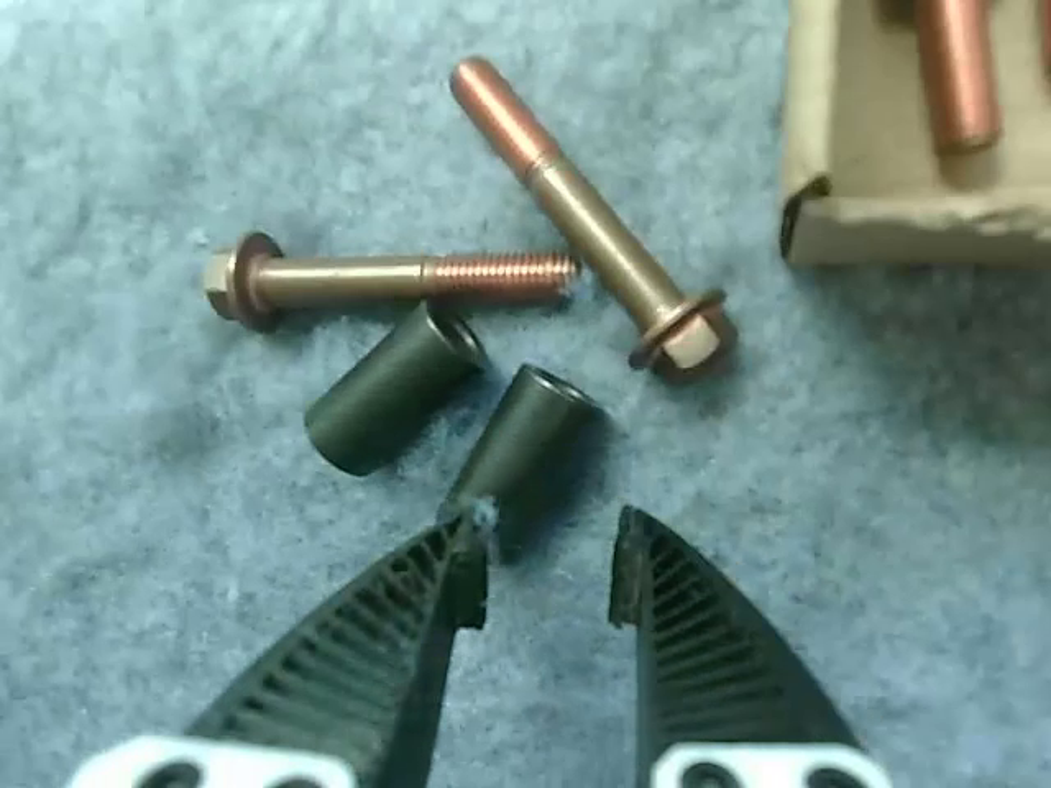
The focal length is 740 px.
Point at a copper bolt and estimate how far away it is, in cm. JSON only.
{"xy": [253, 283], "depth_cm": 14.9}
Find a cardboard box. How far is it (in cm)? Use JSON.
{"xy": [884, 160], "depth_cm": 12.6}
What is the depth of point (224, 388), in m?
0.166
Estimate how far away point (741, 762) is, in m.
0.075
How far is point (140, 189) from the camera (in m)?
0.172
